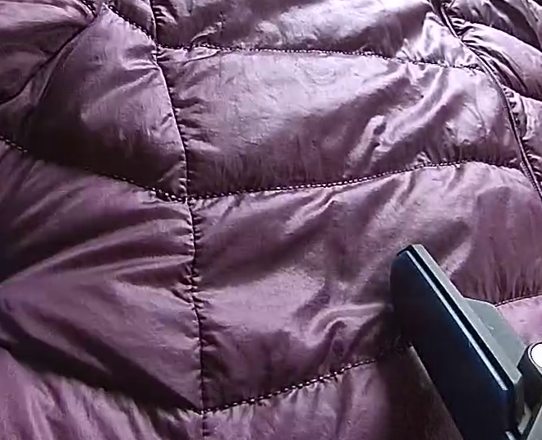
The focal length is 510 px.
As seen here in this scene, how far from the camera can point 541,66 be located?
24.3 centimetres

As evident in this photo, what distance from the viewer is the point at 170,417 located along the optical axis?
3.75 inches

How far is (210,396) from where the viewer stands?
0.099 metres

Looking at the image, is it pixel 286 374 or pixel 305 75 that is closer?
pixel 286 374

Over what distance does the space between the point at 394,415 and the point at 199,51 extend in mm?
111

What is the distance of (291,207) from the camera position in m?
0.127

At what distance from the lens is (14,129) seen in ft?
0.366

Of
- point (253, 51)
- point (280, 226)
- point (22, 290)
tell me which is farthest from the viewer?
point (253, 51)

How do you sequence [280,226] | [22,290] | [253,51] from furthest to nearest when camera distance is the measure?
[253,51] > [280,226] > [22,290]

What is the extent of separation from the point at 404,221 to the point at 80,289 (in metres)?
0.086

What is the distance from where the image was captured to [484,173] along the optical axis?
0.544 feet

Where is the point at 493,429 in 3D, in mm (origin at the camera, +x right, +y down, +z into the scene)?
(40, 39, 79)

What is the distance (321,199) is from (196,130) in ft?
0.121

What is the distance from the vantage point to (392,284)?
0.413 feet

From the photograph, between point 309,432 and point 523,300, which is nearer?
point 309,432

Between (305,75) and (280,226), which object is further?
(305,75)

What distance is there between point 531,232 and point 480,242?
0.031 meters

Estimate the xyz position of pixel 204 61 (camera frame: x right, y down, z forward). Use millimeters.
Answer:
(-18, -45, 138)

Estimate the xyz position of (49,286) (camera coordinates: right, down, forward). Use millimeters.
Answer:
(-45, 15, 99)

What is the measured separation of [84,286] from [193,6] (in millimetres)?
95

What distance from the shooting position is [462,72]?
0.655 feet

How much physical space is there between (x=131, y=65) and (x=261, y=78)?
3.8 cm

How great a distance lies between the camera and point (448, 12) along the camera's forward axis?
243mm
